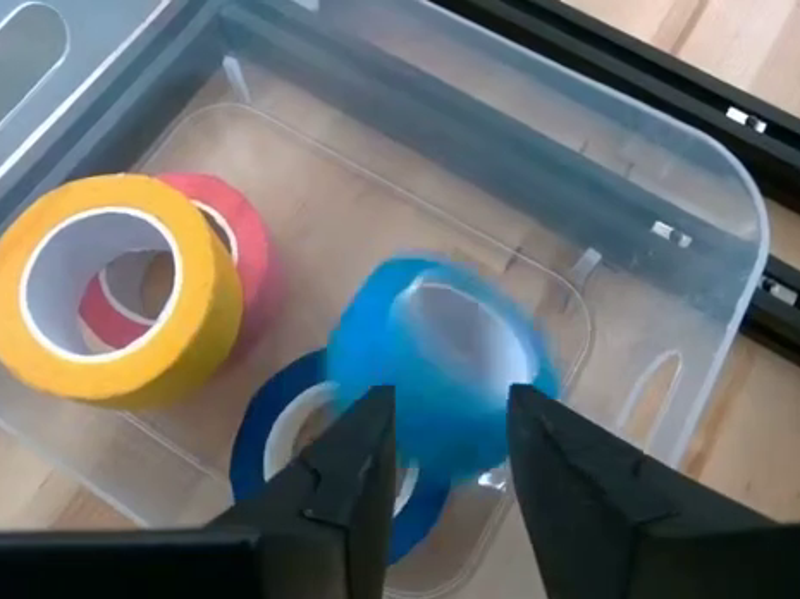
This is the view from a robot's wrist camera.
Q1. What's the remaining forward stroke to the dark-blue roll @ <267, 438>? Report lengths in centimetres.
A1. 4.0 cm

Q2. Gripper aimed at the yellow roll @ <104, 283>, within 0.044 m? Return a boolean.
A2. false

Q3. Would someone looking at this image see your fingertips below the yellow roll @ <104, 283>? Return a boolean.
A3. true

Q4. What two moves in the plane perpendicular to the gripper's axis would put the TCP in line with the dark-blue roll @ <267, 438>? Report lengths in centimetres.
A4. left 5.0 cm / down 3.4 cm

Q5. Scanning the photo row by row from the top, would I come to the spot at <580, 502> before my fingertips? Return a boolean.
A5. false

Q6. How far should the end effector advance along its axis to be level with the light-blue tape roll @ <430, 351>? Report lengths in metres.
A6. 0.030 m

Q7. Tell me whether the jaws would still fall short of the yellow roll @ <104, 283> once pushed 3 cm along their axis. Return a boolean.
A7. true

